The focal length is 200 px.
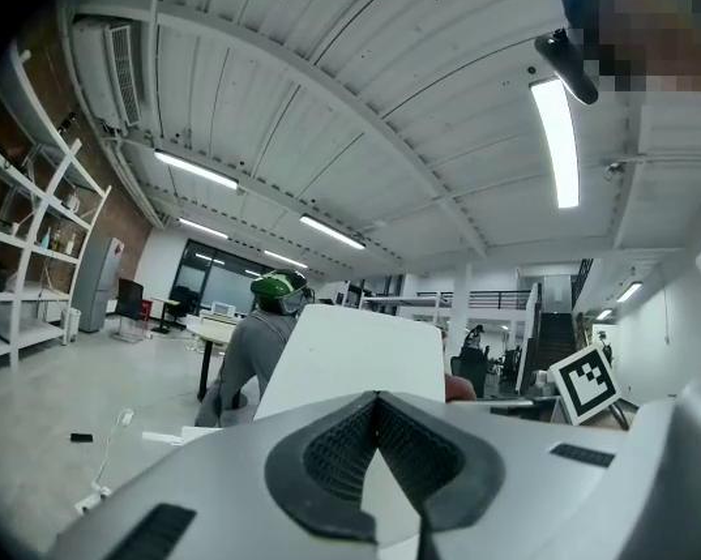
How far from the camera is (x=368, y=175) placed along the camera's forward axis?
2.30 metres

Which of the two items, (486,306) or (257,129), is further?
(486,306)

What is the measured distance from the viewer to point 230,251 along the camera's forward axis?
4.59 metres

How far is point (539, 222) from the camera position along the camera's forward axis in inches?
73.89

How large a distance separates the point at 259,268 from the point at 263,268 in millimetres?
103

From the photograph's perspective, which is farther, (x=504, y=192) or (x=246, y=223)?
(x=246, y=223)

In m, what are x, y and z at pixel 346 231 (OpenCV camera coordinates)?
(-0.080, -0.910, 3.677)

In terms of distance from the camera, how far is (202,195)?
333.1cm

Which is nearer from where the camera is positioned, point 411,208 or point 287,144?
point 287,144

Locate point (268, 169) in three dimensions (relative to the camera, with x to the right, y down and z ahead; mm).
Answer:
(-1156, -1544, 2507)

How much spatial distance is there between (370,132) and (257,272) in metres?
4.53

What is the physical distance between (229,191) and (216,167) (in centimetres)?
71.4

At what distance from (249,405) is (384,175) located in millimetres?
3078

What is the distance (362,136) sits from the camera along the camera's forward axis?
1772 millimetres

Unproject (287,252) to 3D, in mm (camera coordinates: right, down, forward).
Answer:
(-1543, -683, 4798)

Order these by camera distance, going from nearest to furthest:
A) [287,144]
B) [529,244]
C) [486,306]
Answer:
[287,144]
[529,244]
[486,306]

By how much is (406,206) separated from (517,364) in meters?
5.39

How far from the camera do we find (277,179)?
268.9cm

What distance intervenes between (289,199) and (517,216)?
3.31 m

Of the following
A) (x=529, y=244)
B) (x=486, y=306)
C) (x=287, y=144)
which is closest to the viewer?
(x=287, y=144)

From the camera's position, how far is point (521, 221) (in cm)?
203.4

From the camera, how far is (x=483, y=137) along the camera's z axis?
132.5 centimetres

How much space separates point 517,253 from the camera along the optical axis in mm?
2440
